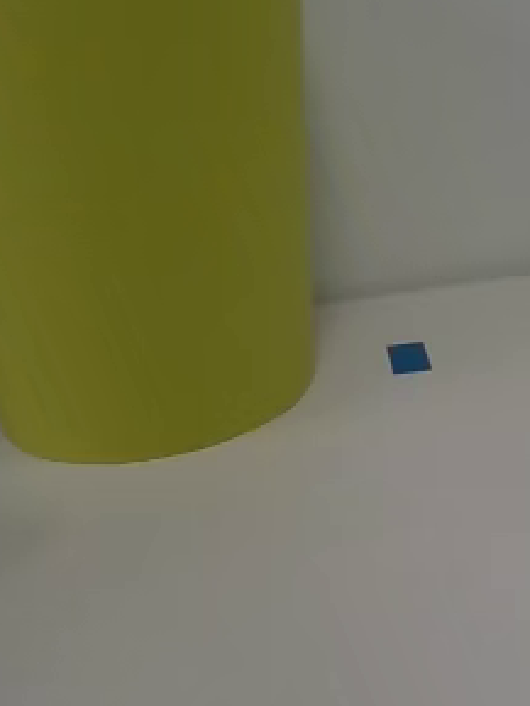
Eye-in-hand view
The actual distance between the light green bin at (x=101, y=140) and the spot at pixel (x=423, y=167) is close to 25 cm.
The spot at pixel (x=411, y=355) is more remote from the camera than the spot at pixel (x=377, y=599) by 18 cm.
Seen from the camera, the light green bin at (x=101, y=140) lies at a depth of 36 cm.
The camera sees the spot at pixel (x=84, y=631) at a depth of 31 cm.
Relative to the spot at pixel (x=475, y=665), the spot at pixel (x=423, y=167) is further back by 29 cm.
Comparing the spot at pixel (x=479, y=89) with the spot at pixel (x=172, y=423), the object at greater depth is the spot at pixel (x=479, y=89).
